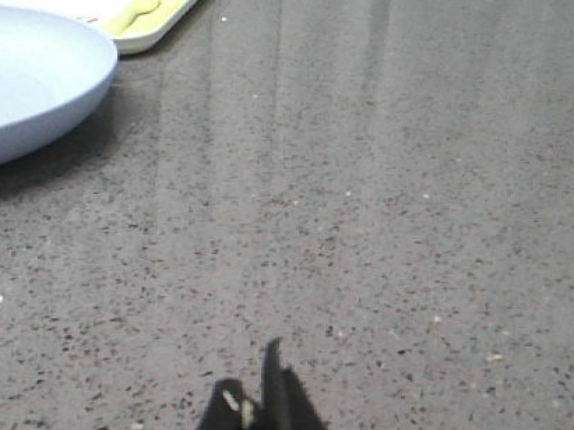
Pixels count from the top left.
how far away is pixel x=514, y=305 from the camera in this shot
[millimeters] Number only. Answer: 245
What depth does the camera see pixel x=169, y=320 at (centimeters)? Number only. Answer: 22.4
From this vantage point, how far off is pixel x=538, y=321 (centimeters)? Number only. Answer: 23.8
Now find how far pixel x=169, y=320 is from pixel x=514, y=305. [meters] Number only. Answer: 0.120
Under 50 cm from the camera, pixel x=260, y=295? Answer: Yes.
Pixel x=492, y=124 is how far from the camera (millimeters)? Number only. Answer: 389
